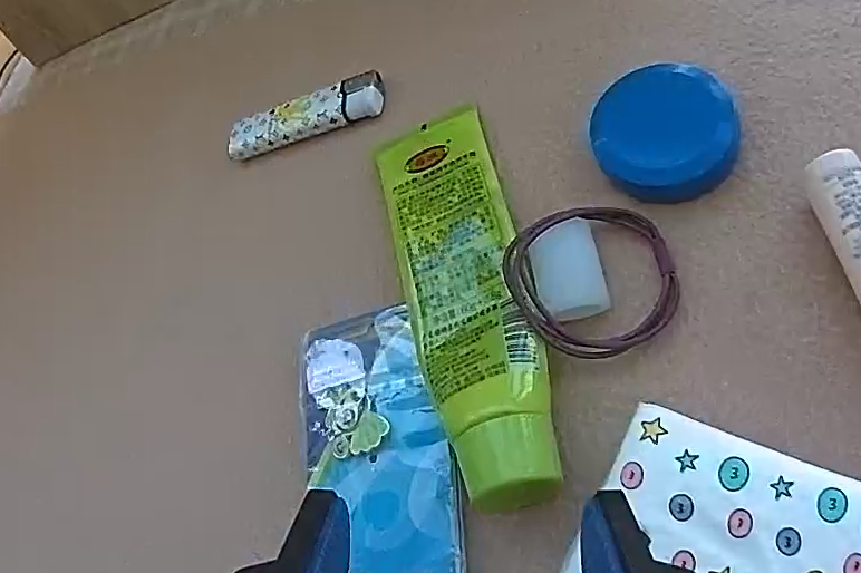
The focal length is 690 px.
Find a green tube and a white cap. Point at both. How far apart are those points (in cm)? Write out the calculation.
Green tube: pixel (464, 328), depth ≈ 21.5 cm
White cap: pixel (587, 278), depth ≈ 20.6 cm
Offset across the image ≈ 4.0 cm
Depth offset = 21.5 - 20.6 = 0.9 cm
Straight-line distance = sqrt(offset across the image^2 + depth offset^2) = sqrt(4.0^2 + 0.9^2) = 4.1 cm
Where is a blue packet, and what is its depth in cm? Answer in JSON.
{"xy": [386, 483], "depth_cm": 21.6}
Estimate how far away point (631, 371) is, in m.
0.201
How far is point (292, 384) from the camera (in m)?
0.256
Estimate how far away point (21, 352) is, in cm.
36.3
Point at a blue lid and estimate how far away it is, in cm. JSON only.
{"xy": [665, 133], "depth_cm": 20.6}
